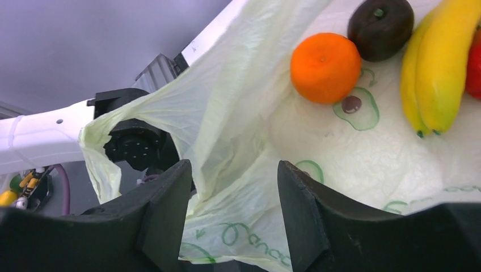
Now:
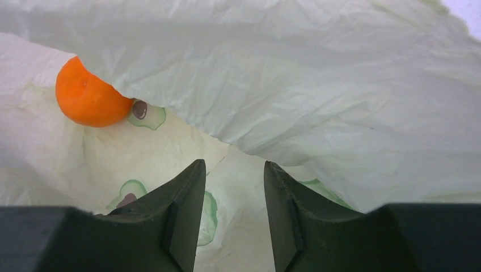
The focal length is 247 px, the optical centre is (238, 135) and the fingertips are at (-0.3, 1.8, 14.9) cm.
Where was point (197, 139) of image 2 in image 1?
[403, 162]
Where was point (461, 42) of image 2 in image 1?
out of view
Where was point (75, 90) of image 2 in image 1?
[311, 61]
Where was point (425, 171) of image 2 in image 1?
out of view
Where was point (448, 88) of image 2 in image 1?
out of view
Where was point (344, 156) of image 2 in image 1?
out of view
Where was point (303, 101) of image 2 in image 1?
out of view
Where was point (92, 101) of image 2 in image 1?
[328, 78]
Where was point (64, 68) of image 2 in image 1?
[312, 38]
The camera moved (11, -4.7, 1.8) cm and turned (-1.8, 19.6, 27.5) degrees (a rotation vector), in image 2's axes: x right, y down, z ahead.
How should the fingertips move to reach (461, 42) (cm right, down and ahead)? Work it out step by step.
Match in image 1: out of view, so can't triangulate
Estimated depth ≈ 18.6 cm
Right of the camera ≈ 17.0 cm
Down from the camera ≈ -7.2 cm
Offset = (right, down, depth) - fingertips = (17.0, -7.2, 18.6) - (-0.3, 1.8, 14.9) = (17.3, -9.0, 3.7) cm
Would closing now pinch that exact spot? no
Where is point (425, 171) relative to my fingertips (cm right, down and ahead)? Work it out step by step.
Match in image 1: out of view, so can't triangulate
Estimated depth ≈ 18.4 cm
Right of the camera ≈ 14.1 cm
Down from the camera ≈ 2.8 cm
Offset = (right, down, depth) - fingertips = (14.1, 2.8, 18.4) - (-0.3, 1.8, 14.9) = (14.4, 1.0, 3.5) cm
Would closing now pinch that exact spot? no
